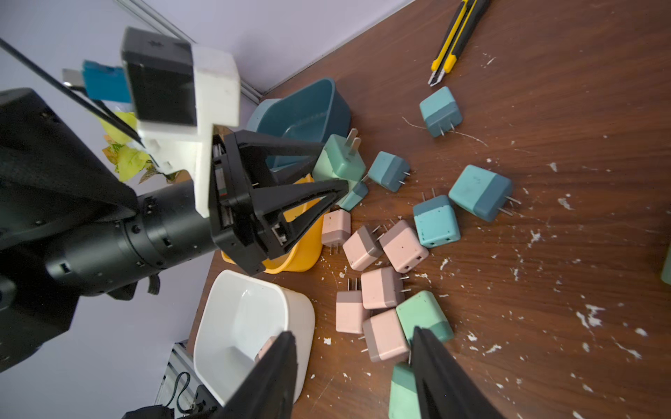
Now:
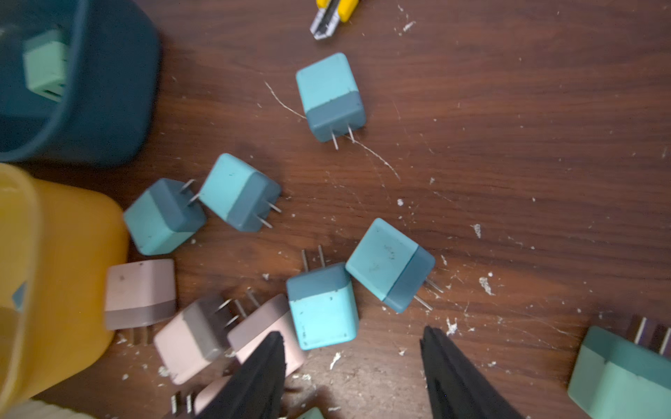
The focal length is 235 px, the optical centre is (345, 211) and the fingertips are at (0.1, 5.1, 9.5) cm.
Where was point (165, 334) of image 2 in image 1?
[348, 242]
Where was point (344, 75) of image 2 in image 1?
[447, 95]
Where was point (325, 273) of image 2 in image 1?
[435, 199]
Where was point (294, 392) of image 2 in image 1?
[414, 284]
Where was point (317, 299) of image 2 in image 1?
[430, 212]
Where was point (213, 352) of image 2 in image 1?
[371, 249]
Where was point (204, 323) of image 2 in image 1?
[367, 234]
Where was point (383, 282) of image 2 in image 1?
[472, 198]
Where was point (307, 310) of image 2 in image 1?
[424, 219]
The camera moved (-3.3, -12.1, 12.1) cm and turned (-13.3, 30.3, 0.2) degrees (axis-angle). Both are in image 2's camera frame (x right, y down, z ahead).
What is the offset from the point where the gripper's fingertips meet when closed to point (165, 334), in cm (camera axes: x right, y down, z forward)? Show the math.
In image 1: (348, 242)
Lens distortion: small
Without the rotation = (348, 242) rotated by (13.3, -30.3, -0.2) degrees = (211, 187)
Parallax in y = 187 - 334 = -147 px
Pixels from centre = 187 - 211 = -24 px
Depth = (focal length × move down - pixels from centre × move ahead) / parallax = (235 × (-12.1) - (-24) × 12.1) / (-147) = (-2843.5 - (-290.4)) / (-147) = -2553.1 / (-147) = 17.4 cm
Right of the camera ≈ -13.5 cm
Down from the camera ≈ 8.5 cm
From the fingertips = (right, down, depth) - fingertips = (-13.5, 8.5, 17.4) - (0.1, 5.1, 9.5) = (-13.6, 3.4, 7.9) cm
Would closing now pinch that exact spot? no
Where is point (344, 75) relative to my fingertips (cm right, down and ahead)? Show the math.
In image 1: (447, 95)
Lens distortion: small, but non-square pixels can throw off triangulation
Depth by eye ≈ 17.3 cm
Right of the camera ≈ -0.1 cm
Down from the camera ≈ -9.3 cm
From the fingertips = (right, down, depth) - fingertips = (-0.1, -9.3, 17.3) - (0.1, 5.1, 9.5) = (-0.2, -14.4, 7.8) cm
Would closing now pinch that exact spot? no
